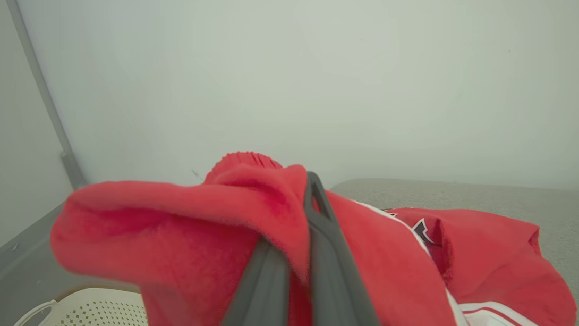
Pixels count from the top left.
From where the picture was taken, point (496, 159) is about 74.1 centimeters away.
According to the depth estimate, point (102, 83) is 87.3 centimeters from the camera.
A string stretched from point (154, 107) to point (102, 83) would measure 18.6 centimeters.
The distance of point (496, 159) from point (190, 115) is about 91.6 centimeters.
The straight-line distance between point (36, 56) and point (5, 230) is 57.3 centimeters.
